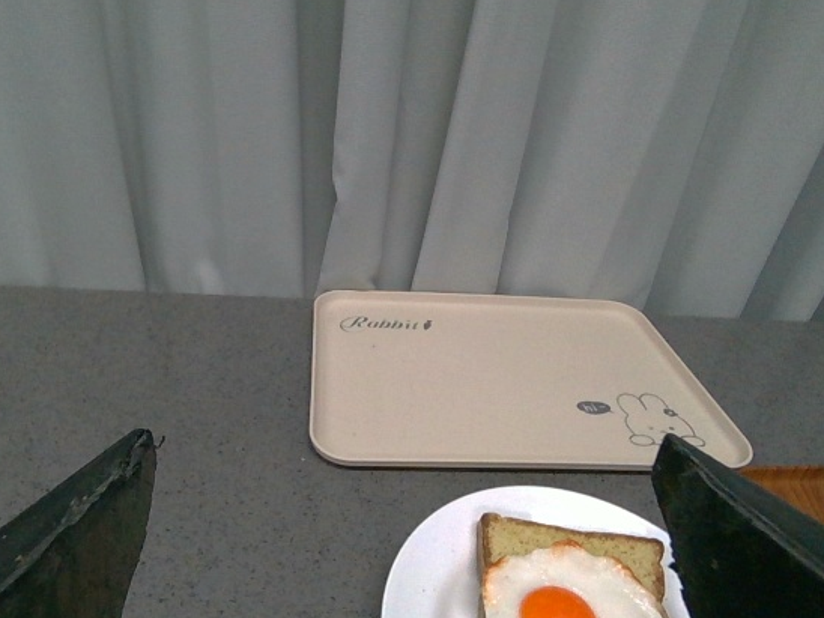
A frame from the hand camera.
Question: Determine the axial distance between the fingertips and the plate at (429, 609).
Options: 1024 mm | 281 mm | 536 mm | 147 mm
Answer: 147 mm

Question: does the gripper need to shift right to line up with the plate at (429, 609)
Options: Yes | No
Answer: Yes

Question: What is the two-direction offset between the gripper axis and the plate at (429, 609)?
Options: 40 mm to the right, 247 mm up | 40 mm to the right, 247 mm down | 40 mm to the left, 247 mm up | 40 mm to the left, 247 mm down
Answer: 40 mm to the right, 247 mm down

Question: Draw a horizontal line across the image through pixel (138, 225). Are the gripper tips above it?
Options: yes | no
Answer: no

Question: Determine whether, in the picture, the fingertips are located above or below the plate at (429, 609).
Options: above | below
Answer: above

